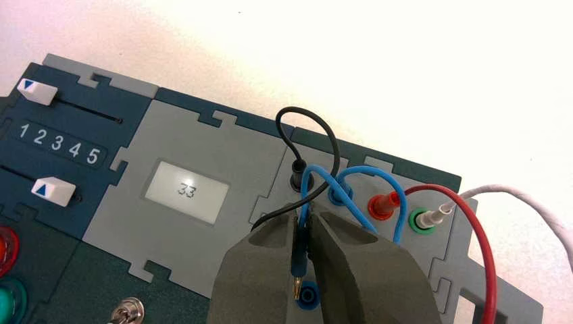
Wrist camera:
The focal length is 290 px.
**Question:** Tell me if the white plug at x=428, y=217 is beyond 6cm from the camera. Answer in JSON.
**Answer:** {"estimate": true}

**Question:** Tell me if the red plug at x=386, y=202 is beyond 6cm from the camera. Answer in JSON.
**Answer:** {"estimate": true}

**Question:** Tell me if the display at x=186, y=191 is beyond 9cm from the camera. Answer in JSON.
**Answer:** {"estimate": true}

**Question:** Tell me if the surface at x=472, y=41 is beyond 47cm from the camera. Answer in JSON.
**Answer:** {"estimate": false}

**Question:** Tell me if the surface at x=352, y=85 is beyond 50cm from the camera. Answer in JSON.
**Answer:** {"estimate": false}

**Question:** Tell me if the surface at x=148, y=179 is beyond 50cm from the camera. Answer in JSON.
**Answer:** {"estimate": false}

